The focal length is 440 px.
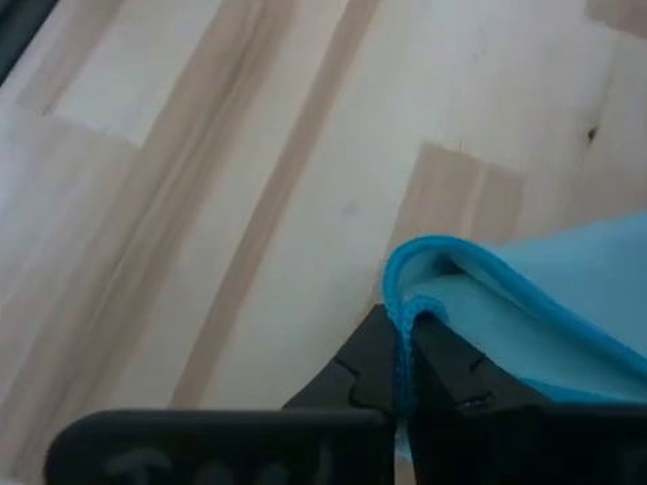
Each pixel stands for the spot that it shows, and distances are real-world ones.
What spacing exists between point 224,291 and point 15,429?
0.067 meters

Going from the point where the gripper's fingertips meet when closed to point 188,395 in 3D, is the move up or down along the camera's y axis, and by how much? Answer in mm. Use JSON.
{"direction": "down", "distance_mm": 24}

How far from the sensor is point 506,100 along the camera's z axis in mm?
153

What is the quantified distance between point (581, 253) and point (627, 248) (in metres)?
0.015

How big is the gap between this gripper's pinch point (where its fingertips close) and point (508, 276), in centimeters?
4.2

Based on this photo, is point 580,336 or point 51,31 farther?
point 51,31

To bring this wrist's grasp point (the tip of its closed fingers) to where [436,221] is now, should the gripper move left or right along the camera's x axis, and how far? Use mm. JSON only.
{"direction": "right", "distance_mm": 20}

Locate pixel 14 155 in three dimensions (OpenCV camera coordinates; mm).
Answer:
(-100, -28, 146)

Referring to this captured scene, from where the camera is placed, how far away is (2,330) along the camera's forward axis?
0.430ft

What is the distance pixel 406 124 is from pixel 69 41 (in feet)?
0.401

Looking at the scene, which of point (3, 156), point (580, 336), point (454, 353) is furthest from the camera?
point (3, 156)

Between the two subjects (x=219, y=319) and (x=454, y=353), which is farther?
(x=219, y=319)

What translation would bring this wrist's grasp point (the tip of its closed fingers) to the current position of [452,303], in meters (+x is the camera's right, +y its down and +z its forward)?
(0.022, -0.001, 0.021)

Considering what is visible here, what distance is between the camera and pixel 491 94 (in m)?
0.153

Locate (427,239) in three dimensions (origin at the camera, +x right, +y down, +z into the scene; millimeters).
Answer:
(32, -1, 132)

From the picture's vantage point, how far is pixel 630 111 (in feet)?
0.499

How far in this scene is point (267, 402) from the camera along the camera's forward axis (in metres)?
0.126

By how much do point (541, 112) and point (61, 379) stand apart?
17.6 centimetres

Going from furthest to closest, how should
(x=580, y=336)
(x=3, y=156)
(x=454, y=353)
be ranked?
(x=3, y=156) → (x=580, y=336) → (x=454, y=353)

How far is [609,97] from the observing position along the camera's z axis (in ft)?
0.504

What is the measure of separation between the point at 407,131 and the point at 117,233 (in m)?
0.100

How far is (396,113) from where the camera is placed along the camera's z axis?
151 millimetres

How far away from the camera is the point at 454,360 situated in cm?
7.2

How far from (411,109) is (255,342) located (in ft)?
0.308

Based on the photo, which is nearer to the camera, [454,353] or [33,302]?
[454,353]

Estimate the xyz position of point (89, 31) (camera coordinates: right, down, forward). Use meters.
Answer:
(-0.083, -0.075, 0.160)

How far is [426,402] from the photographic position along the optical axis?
76 millimetres
